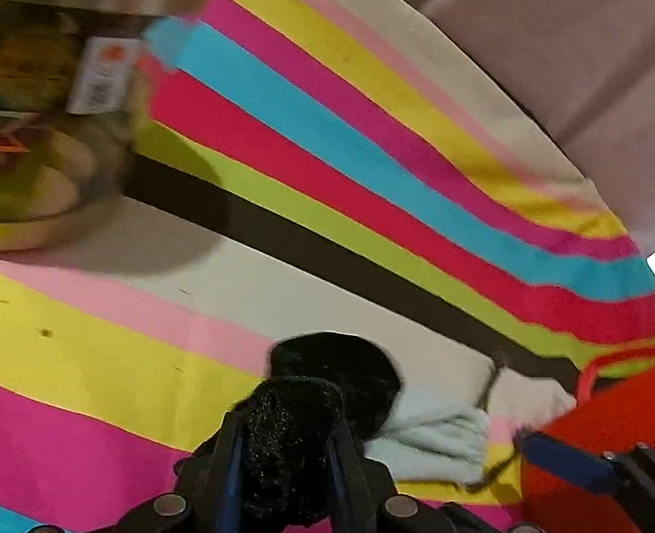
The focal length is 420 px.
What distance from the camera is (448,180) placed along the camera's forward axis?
48.4 centimetres

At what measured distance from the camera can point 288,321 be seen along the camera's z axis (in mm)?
227

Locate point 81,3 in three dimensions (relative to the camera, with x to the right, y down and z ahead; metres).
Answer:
(-0.069, -0.081, 0.092)

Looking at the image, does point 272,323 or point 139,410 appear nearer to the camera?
point 139,410

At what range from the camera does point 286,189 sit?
0.315 meters

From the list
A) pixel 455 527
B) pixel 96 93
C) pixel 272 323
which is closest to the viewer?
pixel 455 527

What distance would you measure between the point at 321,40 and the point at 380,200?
179 mm

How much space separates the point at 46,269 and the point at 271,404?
12.2cm

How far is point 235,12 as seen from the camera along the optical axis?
1.140 ft

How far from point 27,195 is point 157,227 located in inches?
3.31

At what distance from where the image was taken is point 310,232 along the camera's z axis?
0.965ft

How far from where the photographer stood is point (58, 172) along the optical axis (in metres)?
0.137

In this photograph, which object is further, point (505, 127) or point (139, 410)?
point (505, 127)

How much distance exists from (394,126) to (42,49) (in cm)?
39.1

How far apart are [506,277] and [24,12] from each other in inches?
19.63

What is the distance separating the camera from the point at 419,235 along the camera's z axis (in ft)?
1.315

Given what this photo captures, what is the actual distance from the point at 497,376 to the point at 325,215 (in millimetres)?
190

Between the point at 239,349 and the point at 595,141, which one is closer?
the point at 239,349

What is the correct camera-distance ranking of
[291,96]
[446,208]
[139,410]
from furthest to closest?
[446,208]
[291,96]
[139,410]

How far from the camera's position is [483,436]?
222 mm

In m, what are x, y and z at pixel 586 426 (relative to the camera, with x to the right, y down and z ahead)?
(0.183, 0.103, 0.238)

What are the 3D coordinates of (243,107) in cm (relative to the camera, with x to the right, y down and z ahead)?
(-6.9, -13.8, 34.2)

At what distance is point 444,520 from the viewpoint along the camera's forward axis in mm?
66
